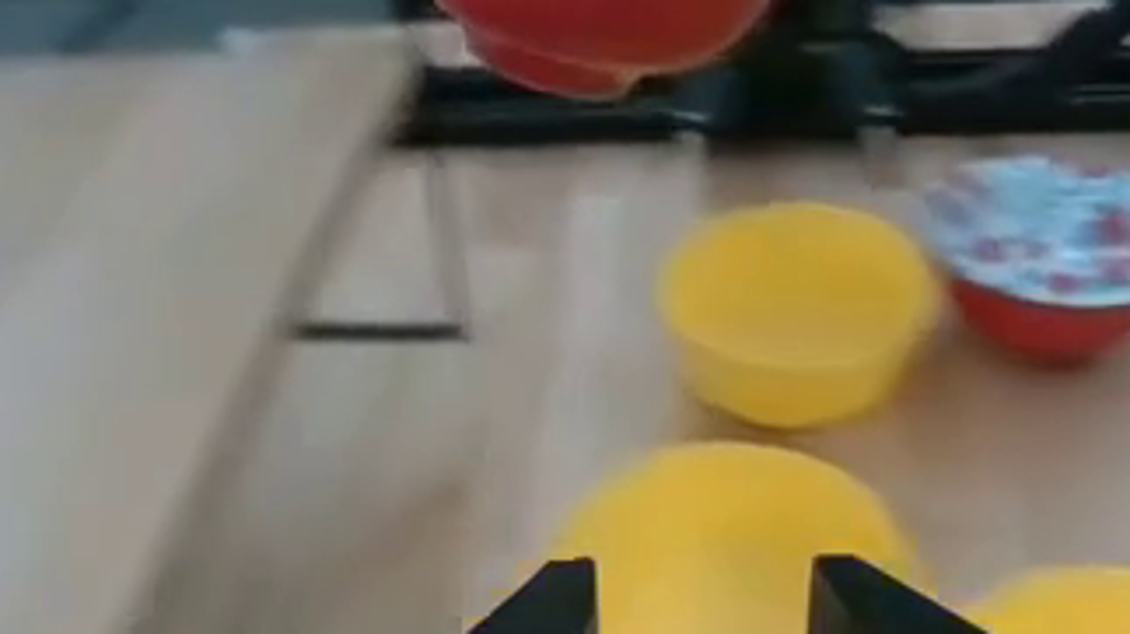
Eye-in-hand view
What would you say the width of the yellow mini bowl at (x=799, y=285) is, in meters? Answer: ~0.115 meters
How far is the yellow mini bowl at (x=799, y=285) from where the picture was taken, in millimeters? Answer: ~537 millimeters
